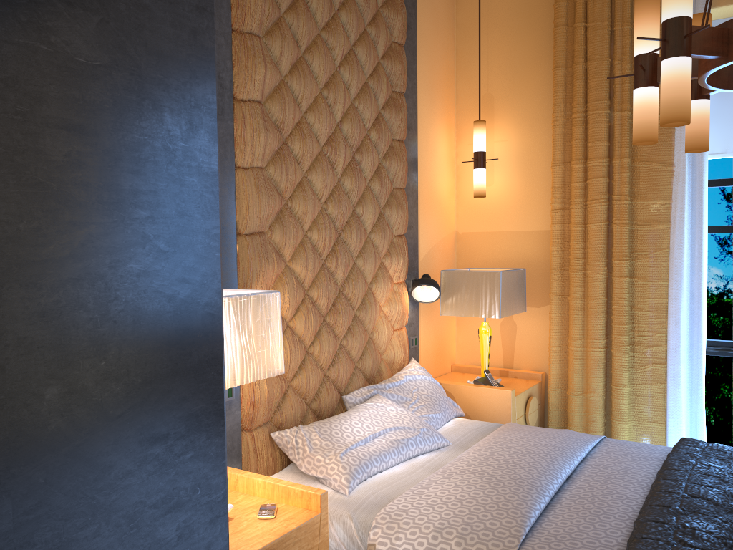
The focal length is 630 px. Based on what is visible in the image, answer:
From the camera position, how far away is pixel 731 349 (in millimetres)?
4105

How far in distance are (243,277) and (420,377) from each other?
4.75ft

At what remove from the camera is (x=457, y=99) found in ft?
15.6

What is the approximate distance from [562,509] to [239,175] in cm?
192

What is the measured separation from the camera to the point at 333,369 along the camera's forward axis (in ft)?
11.1

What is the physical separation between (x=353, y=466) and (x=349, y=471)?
0.03 meters

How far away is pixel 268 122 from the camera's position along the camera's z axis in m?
2.88

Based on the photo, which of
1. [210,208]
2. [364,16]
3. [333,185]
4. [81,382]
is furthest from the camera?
[364,16]

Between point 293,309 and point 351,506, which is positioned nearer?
point 351,506

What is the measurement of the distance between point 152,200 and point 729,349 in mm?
4159

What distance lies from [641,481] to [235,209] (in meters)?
2.11

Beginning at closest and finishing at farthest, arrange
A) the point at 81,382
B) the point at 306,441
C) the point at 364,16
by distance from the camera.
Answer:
the point at 81,382
the point at 306,441
the point at 364,16

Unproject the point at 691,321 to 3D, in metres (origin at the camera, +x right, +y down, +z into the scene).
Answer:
(2.01, 0.20, 3.93)

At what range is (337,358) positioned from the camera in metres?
3.41

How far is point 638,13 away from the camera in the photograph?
230 cm

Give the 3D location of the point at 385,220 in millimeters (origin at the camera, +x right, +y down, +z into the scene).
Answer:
(113, -402, 3784)

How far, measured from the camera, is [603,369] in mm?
4113

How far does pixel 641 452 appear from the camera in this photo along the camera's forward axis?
314 centimetres

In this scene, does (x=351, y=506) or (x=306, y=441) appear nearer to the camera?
(x=351, y=506)

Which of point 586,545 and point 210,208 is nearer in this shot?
point 210,208

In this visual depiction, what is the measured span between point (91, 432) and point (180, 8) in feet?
2.16

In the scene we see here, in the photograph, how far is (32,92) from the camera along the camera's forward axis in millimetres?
803

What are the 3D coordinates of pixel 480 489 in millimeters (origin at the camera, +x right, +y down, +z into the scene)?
(463, 815, 2573)
